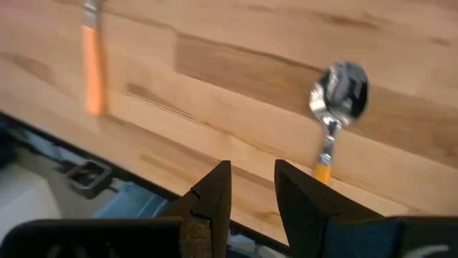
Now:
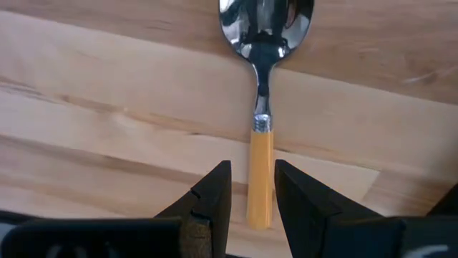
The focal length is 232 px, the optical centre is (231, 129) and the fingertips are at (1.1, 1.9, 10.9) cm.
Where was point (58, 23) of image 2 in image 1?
[214, 85]
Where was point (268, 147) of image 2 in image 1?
[326, 174]
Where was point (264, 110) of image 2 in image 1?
[327, 152]
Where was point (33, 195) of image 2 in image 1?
[167, 175]
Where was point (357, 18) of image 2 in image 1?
[398, 110]
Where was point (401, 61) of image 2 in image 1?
[427, 139]
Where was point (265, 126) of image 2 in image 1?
[326, 161]
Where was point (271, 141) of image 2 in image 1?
[329, 171]
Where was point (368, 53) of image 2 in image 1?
[404, 130]
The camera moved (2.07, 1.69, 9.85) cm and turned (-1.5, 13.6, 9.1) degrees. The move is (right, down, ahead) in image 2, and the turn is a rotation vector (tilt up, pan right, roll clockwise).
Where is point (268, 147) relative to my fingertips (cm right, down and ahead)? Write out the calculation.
In image 1: (326, 174)
Lens distortion: small
With the camera's turn undone = (326, 174) rotated by (1.5, -13.6, -9.1) degrees = (271, 155)
Disparity in y = 155 - 147 = 8 px, too small to triangulate
Depth by eye ≈ 14.9 cm
Right of the camera = (x - centre x) * depth / focal length = (268 - 231) * 14.9 / 232 = 2.4 cm
Down from the camera = (y - centre y) * depth / focal length = (147 - 129) * 14.9 / 232 = 1.2 cm
From the fingertips = (right, down, depth) - fingertips = (2.4, 1.2, 14.9) - (1.1, 1.9, 10.9) = (1.3, -0.7, 4.0) cm
Would closing now pinch that exact spot? no
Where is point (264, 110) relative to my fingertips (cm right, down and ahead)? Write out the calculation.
In image 1: (327, 152)
Lens distortion: small
With the camera's turn undone = (327, 152) rotated by (1.5, -13.6, -9.1) degrees = (269, 134)
Disparity in y = 134 - 110 = 24 px
Pixels from centre = 134 - 129 = 5 px
Depth = (focal length * move down - pixels from centre * move ahead) / disparity = (232 * 1.69 - 5 * 9.85) / 24 = (392.08 - 49.25) / 24 = 342.83 / 24 = 14.3 cm
Right of the camera = (x - centre x) * depth / focal length = (264 - 231) * 14.3 / 232 = 2.0 cm
Down from the camera = (y - centre y) * depth / focal length = (110 - 129) * 14.3 / 232 = -1.2 cm
From the fingertips = (right, down, depth) - fingertips = (2.0, -1.2, 14.3) - (1.1, 1.9, 10.9) = (0.9, -3.1, 3.4) cm
Would closing now pinch that exact spot? no
